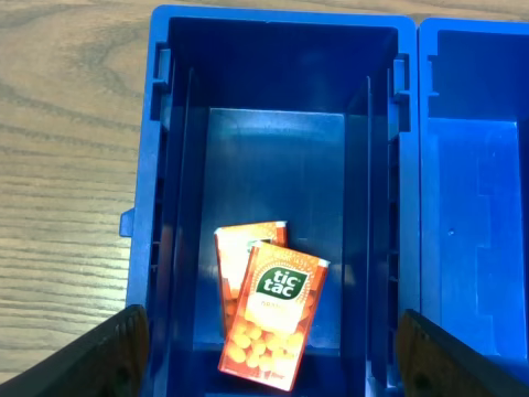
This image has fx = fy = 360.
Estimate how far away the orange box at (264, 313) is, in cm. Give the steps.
True size ≈ 3.4 cm
Edges: (239, 306), (310, 326)
Size in pixels = √((310 − 239)² + (326 − 306)²) = 74 px
Depth = focal length × true size / size in pixels = 360 × 3.4 / 74 = 16.5 cm
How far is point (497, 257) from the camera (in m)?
0.197
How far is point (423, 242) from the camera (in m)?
0.120
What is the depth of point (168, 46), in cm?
13.0
